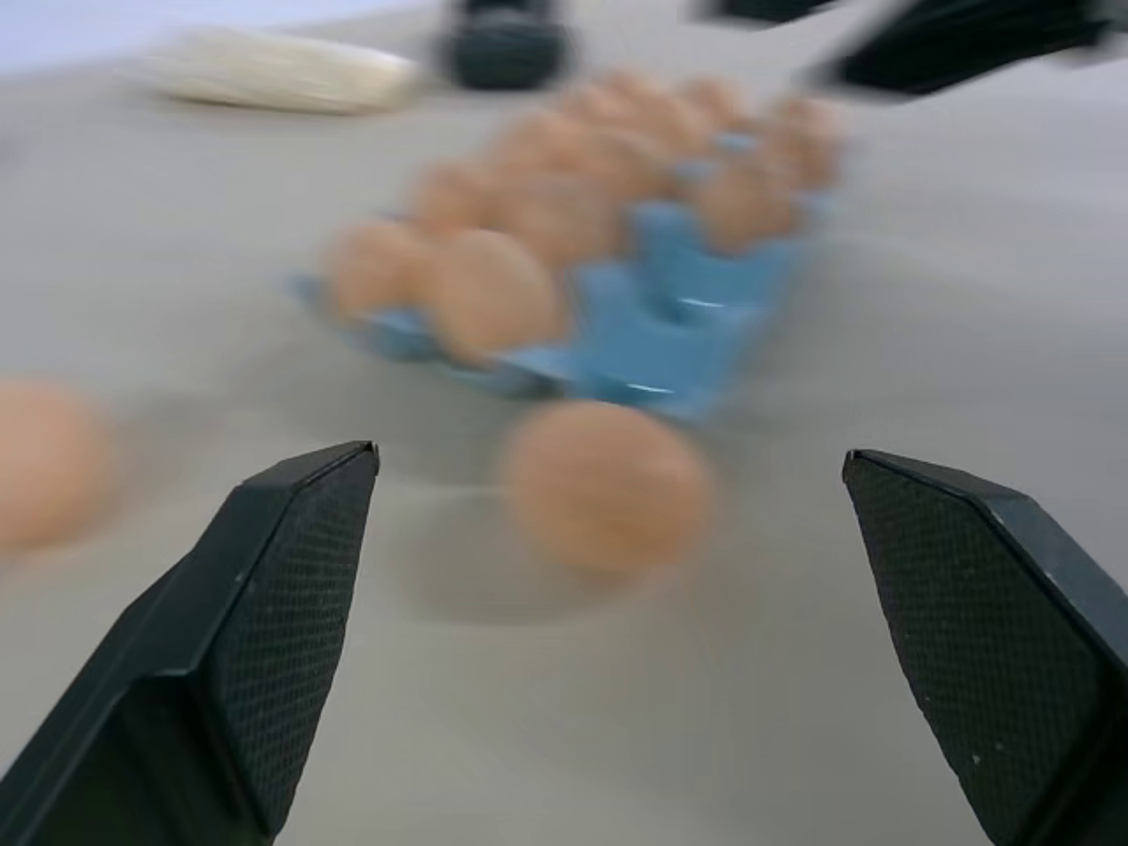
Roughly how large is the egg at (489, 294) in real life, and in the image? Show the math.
Real span: about 4.1 cm
Edges: (431, 323), (545, 267)
Span in the image = sqrt((545 - 431)^2 + (323 - 267)^2) = 127 px
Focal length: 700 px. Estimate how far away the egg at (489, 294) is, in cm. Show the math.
Distance from the camera = focal length * real span / span in the image = 700 * 4.1 / 127 = 22.6 cm
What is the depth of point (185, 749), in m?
0.057
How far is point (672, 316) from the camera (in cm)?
22.5
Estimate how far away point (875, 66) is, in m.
0.203
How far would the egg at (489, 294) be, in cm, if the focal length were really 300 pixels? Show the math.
Distance from the camera = focal length * real span / span in the image = 300 * 4.1 / 127 = 9.7 cm
